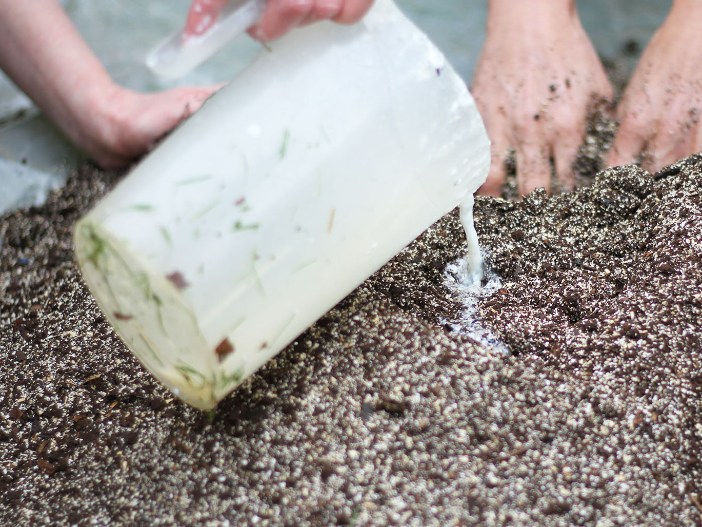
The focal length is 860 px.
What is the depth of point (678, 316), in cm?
53.8
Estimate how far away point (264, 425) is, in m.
0.494
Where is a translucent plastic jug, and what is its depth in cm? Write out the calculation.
Pixel: (282, 199)
Edges: (120, 333), (444, 60)
Size in the image = sqrt((444 - 120)^2 + (333 - 60)^2) = 424 px
Real size ≈ 22.0 cm
Depth = focal length * real size / size in the image = 860 * 22.0 / 424 = 44.6 cm
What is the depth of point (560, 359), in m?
0.525
